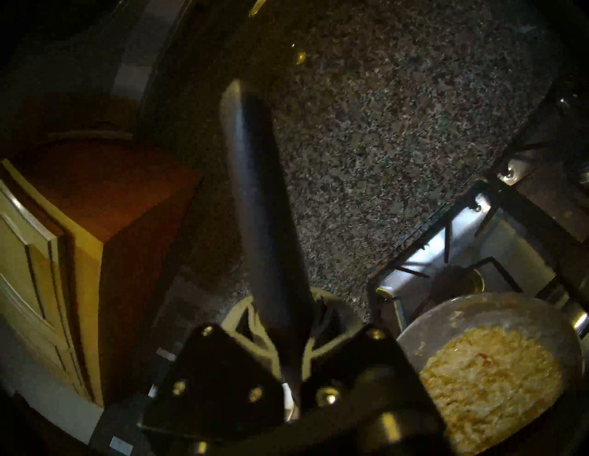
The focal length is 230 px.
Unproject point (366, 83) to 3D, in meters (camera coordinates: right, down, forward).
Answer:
(0.131, -0.249, 0.362)

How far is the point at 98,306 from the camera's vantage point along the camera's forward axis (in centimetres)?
31.0

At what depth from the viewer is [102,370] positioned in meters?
0.517

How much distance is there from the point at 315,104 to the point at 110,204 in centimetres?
36.5

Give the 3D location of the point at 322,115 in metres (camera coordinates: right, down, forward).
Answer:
(0.058, -0.203, 0.397)

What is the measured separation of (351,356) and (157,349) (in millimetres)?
1139

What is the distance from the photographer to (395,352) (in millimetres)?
67

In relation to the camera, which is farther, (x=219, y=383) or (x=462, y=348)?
(x=462, y=348)

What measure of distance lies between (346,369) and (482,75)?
20.86 inches

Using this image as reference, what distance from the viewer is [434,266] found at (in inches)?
14.47

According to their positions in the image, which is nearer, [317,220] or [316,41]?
[316,41]

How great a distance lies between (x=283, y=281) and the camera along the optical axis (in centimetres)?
8.3

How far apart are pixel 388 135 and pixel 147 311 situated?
0.931 m

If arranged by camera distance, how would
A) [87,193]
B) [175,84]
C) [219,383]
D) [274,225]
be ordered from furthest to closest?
[175,84] → [87,193] → [274,225] → [219,383]

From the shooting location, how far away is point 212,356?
0.221 feet

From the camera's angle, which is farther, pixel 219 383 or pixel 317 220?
pixel 317 220

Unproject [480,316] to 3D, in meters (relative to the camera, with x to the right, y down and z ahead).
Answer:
(0.188, 0.089, 0.191)

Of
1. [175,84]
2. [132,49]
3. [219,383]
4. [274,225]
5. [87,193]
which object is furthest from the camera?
[175,84]

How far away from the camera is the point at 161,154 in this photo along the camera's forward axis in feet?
1.454

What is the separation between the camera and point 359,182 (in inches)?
17.75

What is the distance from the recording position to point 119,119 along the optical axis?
37.4cm

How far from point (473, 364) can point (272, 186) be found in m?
0.254

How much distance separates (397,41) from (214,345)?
0.478m
